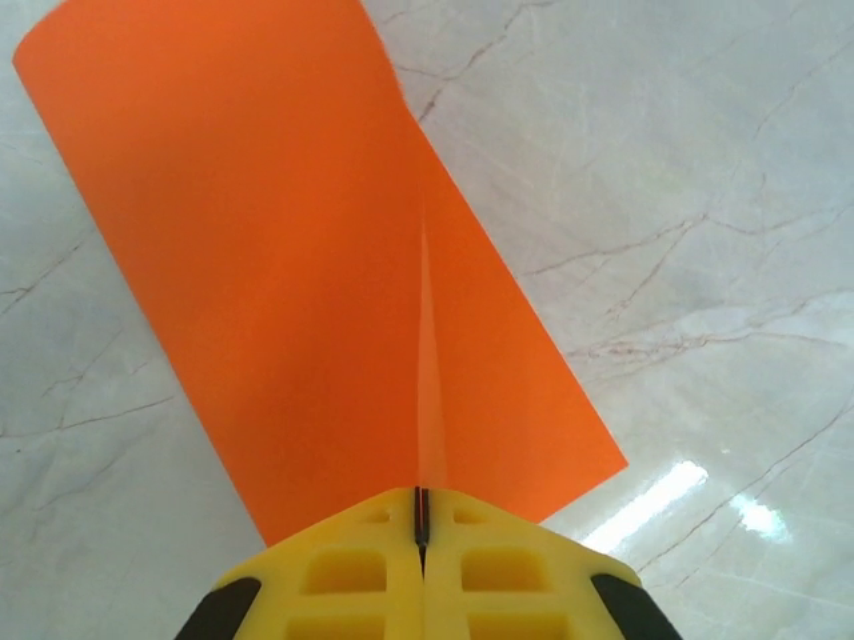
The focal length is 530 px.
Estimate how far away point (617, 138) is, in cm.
15.9
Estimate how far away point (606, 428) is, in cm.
14.6
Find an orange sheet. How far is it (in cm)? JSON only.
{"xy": [360, 352], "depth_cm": 14.6}
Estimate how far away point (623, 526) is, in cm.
14.2
